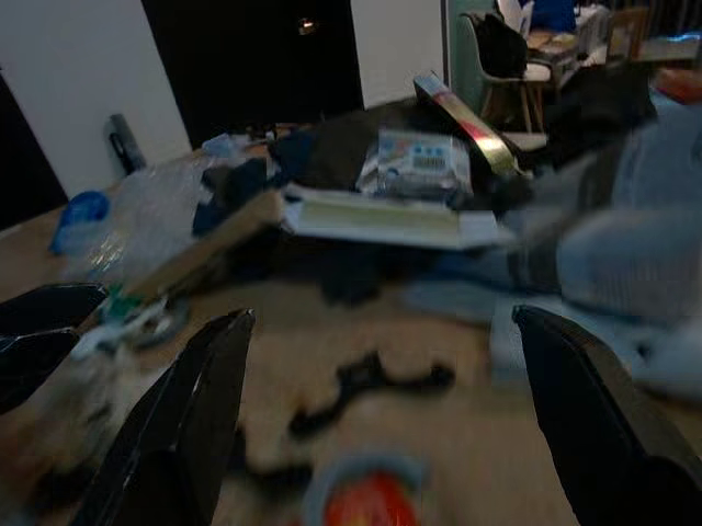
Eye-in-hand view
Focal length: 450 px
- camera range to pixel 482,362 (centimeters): 24.3
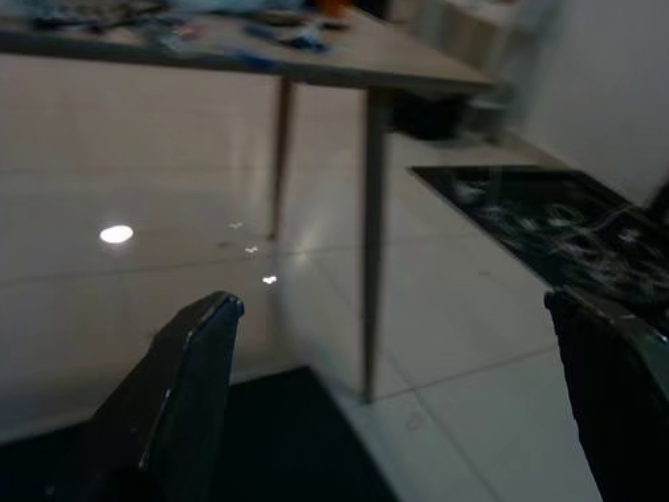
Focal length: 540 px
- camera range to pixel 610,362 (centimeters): 8.4
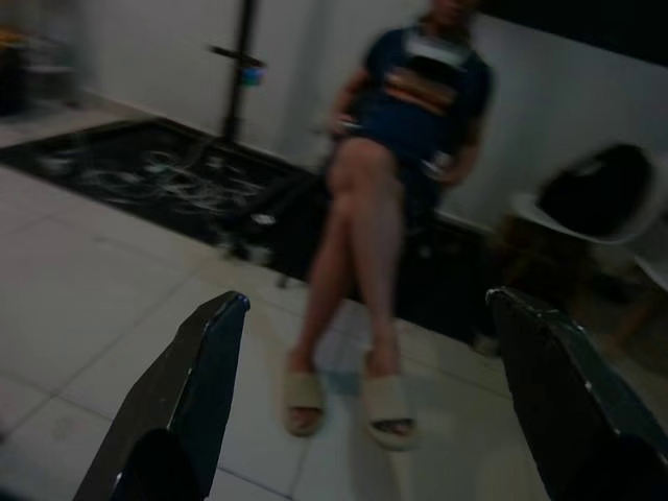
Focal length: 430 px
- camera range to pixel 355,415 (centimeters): 106.0
